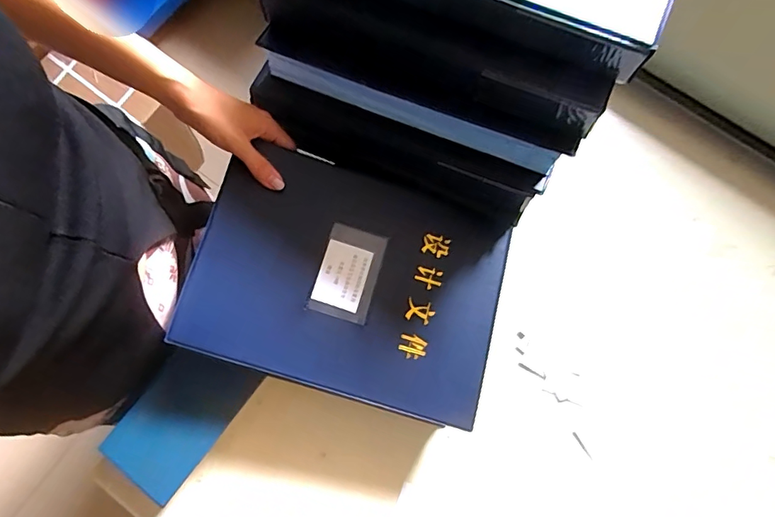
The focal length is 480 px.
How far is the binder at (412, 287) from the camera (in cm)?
49.2
